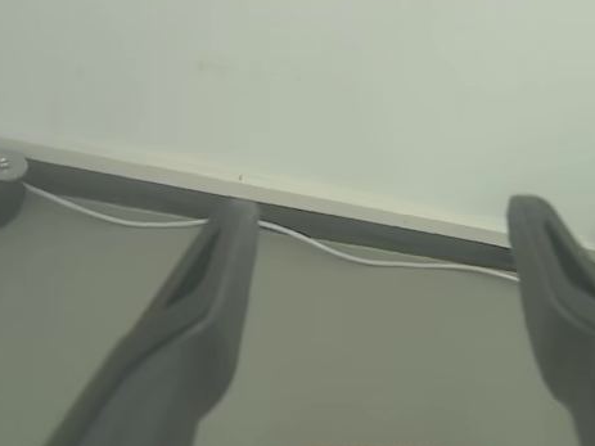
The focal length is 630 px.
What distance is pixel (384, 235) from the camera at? 815 millimetres.
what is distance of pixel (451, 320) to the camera 770 millimetres.
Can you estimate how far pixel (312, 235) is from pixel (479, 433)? 311 millimetres.
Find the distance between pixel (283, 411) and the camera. 643 millimetres.
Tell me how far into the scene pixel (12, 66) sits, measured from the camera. 692 millimetres.
